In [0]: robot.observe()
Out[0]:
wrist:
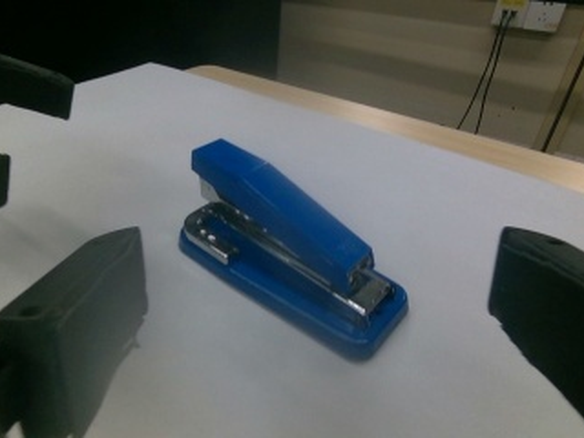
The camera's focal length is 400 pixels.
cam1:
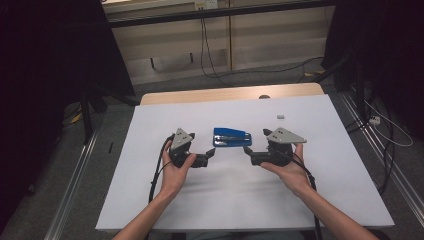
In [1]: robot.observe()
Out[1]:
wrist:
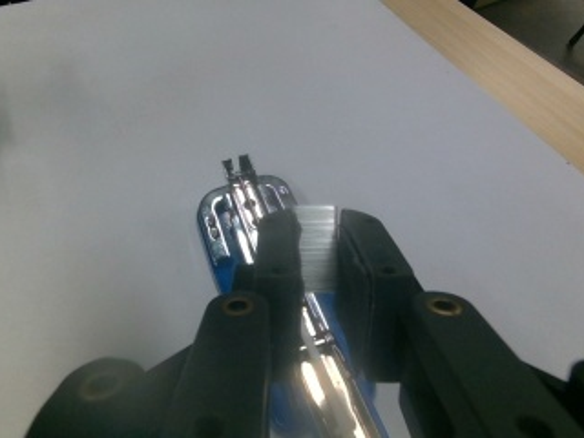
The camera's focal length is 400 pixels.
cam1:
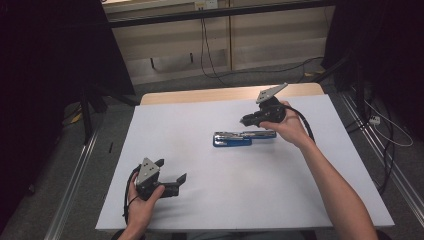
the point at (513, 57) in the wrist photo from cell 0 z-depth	121.4 cm.
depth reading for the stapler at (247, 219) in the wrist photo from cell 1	19.9 cm.
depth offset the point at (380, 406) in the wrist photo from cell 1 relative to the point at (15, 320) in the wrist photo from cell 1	-2.8 cm.
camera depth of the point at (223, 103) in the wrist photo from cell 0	42.4 cm.
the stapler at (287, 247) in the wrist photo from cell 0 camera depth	19.5 cm.
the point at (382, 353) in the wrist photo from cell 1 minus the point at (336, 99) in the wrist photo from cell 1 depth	-21.6 cm.
